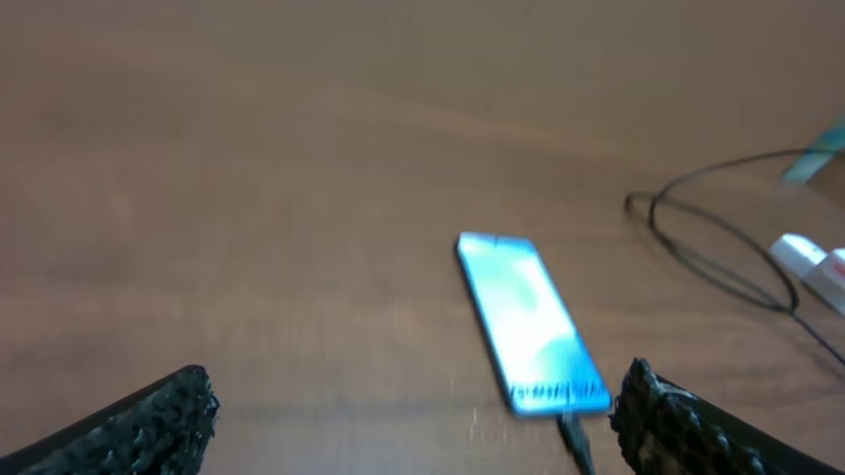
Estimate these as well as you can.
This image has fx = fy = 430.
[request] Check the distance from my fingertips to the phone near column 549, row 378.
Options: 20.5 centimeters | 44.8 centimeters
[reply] 20.5 centimeters
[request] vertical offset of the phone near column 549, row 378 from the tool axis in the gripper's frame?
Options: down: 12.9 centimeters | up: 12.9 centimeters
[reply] down: 12.9 centimeters
